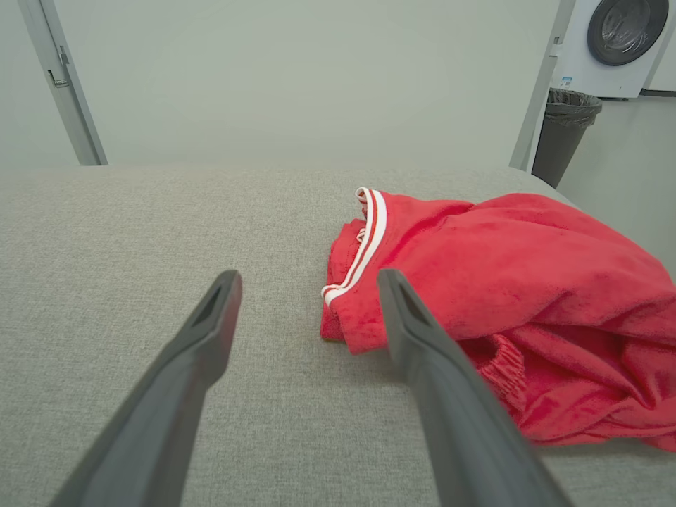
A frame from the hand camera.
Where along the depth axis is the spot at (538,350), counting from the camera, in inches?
The depth is 7.2 inches.
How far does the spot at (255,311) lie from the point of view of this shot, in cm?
Around 23.5 centimeters.
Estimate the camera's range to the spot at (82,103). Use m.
It's about 0.685 meters away.
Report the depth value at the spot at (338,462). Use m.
0.177 meters from the camera.
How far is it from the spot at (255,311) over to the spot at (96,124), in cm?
Roughly 74.9 centimeters.
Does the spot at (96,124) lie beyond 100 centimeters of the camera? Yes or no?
no
